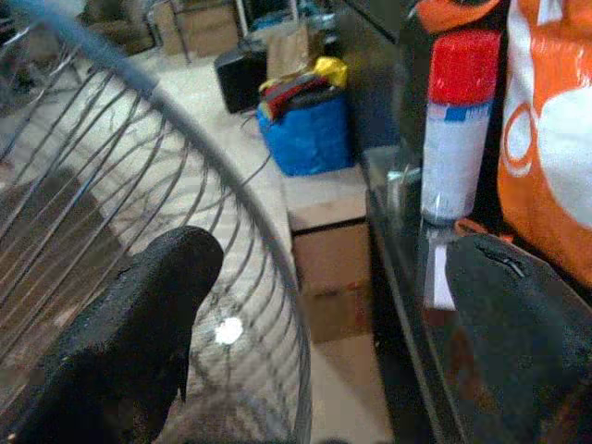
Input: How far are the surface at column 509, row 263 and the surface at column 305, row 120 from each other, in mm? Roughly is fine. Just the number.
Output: 1012
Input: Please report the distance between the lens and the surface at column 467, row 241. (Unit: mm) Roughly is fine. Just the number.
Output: 93
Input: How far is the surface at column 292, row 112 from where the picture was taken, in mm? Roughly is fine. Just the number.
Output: 1044
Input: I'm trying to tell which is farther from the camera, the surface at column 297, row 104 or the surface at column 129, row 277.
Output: surface at column 297, row 104
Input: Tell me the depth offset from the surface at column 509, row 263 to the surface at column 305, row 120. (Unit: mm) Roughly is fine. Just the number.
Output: 969
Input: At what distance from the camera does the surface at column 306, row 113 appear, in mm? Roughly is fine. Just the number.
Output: 1034
